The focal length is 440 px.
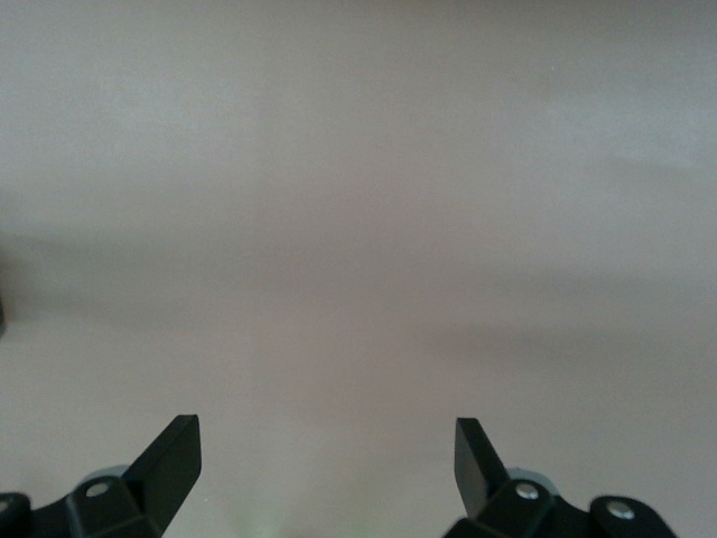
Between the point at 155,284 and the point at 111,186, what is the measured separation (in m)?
0.139

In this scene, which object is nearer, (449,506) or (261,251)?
(261,251)

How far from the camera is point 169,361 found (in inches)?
24.28

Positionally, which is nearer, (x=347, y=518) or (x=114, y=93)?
(x=114, y=93)

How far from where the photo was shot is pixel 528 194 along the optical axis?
0.555 metres

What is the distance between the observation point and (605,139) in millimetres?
538

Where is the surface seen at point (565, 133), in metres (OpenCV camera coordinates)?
(0.255, -0.171, 0.538)

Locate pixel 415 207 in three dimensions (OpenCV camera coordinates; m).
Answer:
(0.070, -0.081, 0.561)

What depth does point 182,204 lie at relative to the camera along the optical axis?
0.565 meters

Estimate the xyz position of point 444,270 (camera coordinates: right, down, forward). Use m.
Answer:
(0.111, 0.000, 0.580)

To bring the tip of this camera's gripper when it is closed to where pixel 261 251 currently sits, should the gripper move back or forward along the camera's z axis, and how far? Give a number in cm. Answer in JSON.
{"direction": "forward", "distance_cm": 41.4}

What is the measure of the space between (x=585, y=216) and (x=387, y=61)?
321mm

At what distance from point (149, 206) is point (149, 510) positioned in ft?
1.717

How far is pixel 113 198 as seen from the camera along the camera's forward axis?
565 mm

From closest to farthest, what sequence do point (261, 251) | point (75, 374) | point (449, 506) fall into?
point (261, 251)
point (75, 374)
point (449, 506)

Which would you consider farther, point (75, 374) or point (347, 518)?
point (347, 518)

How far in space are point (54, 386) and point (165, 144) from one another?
1.295ft

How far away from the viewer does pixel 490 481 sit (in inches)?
4.51

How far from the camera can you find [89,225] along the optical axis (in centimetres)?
57.4

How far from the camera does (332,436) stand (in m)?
0.639

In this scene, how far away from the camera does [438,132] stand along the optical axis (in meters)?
0.540

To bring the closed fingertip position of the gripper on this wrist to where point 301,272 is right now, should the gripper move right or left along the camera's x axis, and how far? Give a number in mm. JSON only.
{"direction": "left", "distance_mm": 69}

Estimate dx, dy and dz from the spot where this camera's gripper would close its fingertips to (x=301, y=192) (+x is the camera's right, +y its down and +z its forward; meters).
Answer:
(-0.066, -0.161, 0.395)

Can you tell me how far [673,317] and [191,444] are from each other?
659mm

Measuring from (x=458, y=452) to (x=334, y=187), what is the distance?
446mm

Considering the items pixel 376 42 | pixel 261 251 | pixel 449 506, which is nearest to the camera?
pixel 376 42

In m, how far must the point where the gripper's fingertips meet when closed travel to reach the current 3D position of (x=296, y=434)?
0.517
